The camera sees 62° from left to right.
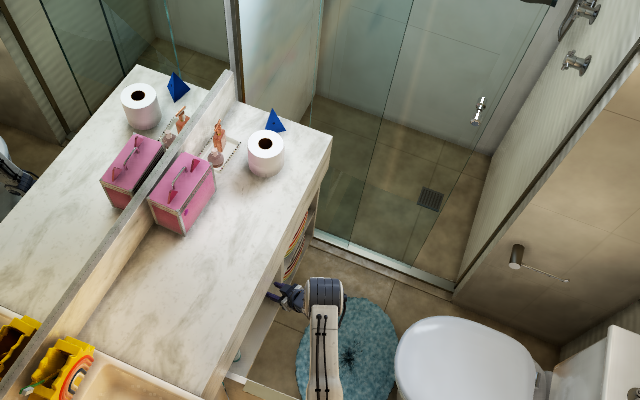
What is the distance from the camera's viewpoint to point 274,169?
1.559 meters

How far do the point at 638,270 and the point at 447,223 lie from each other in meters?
0.956

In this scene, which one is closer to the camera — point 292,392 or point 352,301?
point 292,392

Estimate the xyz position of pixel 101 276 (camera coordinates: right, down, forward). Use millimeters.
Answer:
(-537, 188, 1303)

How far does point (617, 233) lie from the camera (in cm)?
154.2

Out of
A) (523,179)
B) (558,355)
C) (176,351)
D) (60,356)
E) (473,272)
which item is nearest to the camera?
(60,356)

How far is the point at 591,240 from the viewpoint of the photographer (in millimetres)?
1611

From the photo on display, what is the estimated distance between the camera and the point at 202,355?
1.296 meters

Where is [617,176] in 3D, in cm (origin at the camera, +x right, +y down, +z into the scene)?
(76.9, -6.1, 137.2)

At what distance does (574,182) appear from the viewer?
1447 mm

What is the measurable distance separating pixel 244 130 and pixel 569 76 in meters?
1.052

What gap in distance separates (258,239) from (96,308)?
446 mm

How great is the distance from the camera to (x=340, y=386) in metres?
1.109

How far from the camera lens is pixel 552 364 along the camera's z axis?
2191mm

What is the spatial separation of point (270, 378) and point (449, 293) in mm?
845

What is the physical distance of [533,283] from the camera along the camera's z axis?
192.3cm

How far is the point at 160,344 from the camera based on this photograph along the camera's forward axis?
130.3 centimetres

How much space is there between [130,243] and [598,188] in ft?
4.119

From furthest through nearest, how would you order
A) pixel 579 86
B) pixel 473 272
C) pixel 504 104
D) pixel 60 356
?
pixel 504 104 → pixel 473 272 → pixel 579 86 → pixel 60 356

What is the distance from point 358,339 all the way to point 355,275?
0.287 meters

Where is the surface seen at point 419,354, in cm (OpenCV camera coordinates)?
(32.4, 50.3, 172.7)

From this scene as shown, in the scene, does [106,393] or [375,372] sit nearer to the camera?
[106,393]

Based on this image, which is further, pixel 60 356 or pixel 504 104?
pixel 504 104
